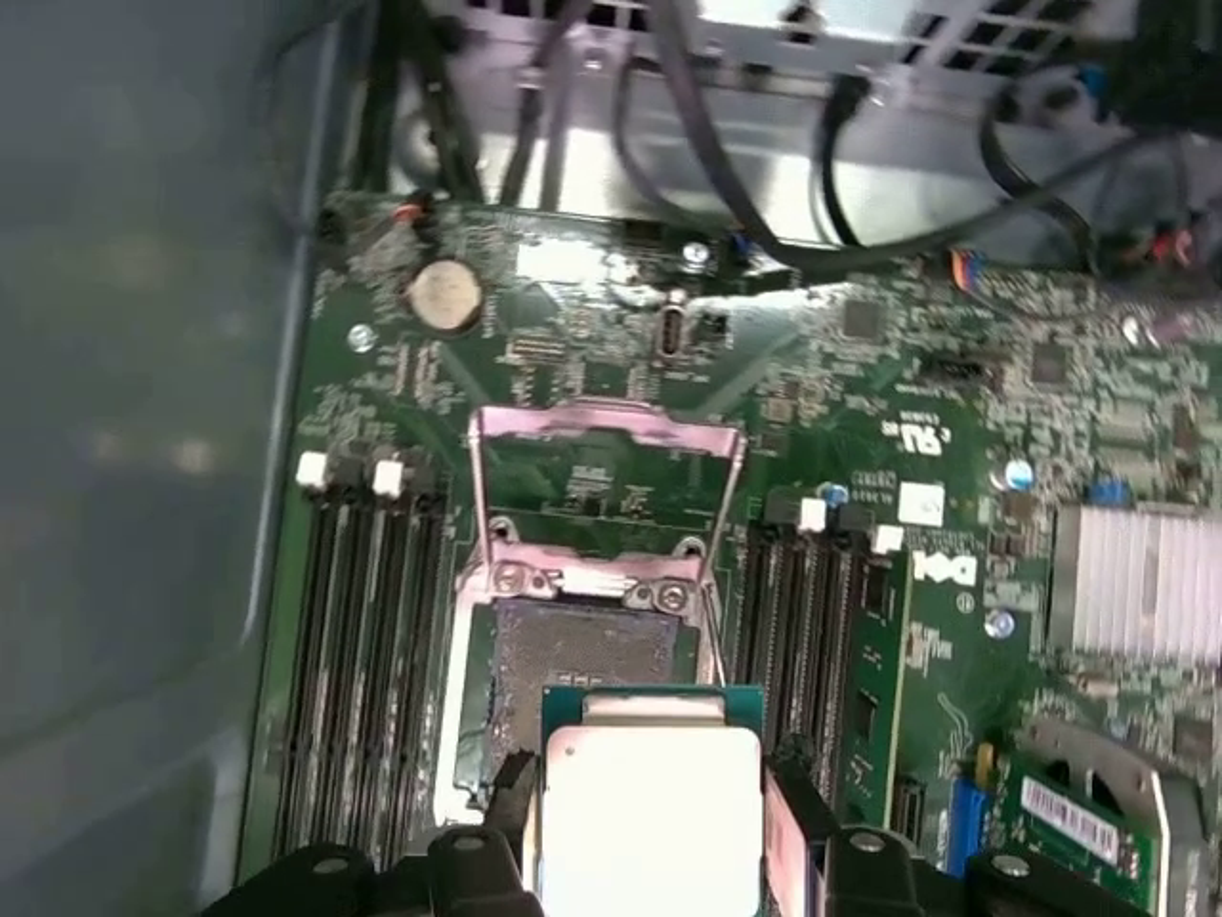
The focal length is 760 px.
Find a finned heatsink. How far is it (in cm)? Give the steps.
Pixel: (1135, 574)
Opposite edges: (1133, 657), (1145, 510)
Size in the image = sqrt((1145 - 1133)^2 + (657 - 510)^2) = 147 px
Physical size ≈ 4.2 cm
Depth = focal length * physical size / size in the image = 760 * 4.2 / 147 = 21.7 cm
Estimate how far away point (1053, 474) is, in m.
0.225
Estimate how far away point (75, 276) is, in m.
0.122
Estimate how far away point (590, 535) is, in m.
0.220
